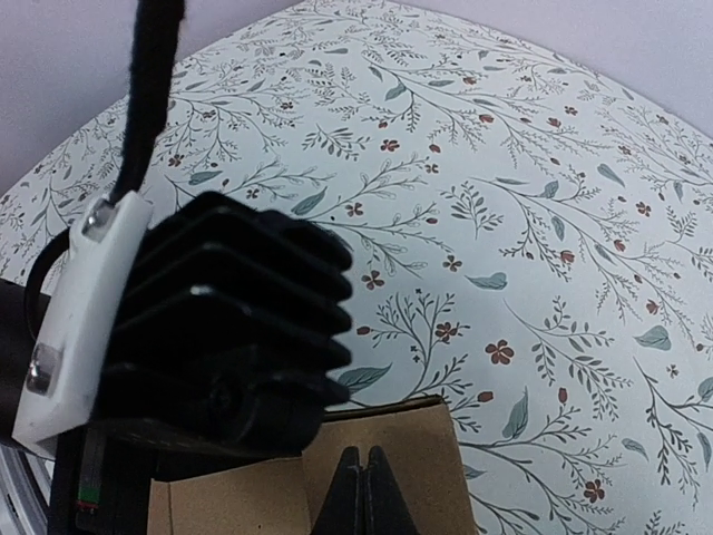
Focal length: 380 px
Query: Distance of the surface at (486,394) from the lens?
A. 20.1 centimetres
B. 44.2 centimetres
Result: A.
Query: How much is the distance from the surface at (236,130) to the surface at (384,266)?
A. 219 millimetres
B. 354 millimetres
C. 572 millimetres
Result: A.
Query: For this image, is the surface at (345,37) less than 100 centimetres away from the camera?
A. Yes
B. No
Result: A.
